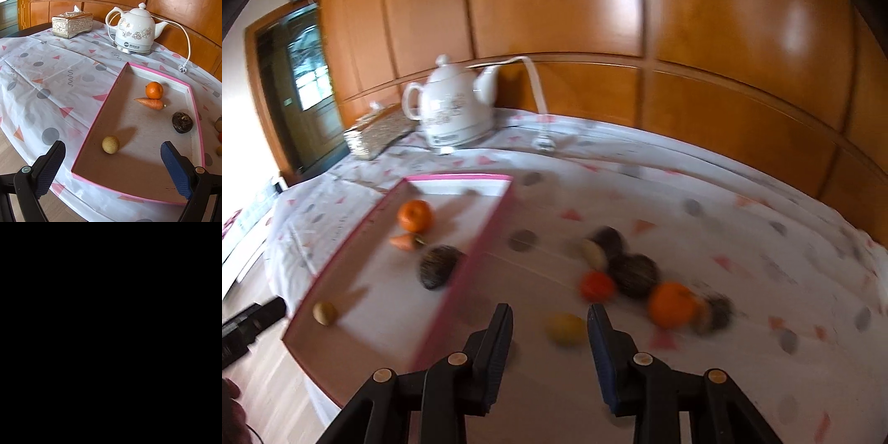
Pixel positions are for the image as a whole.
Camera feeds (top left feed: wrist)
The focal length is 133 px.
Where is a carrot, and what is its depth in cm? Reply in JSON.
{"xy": [149, 103], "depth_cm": 25.7}
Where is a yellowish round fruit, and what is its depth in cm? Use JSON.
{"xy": [111, 144], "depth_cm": 17.4}
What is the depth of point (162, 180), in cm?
16.6
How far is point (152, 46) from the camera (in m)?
0.52
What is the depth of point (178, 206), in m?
0.14
